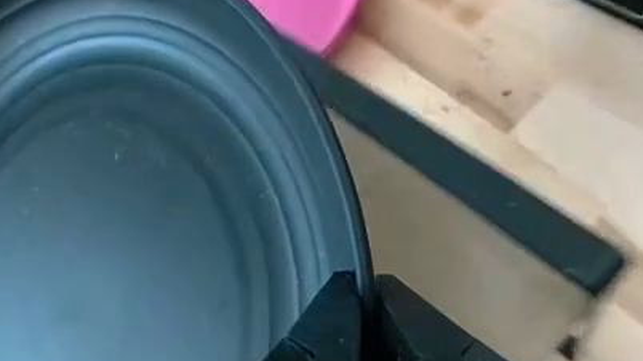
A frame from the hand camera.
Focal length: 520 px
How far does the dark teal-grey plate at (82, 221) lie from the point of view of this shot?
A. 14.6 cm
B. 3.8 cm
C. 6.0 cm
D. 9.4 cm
A. 14.6 cm
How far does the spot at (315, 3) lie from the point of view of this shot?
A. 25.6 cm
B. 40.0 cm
B. 40.0 cm
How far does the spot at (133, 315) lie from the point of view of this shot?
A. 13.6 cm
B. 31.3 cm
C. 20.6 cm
A. 13.6 cm
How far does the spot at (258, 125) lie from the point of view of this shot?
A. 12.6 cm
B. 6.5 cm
A. 12.6 cm
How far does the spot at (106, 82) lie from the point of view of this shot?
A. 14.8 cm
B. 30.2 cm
A. 14.8 cm
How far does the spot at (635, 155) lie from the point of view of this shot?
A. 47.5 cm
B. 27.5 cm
B. 27.5 cm
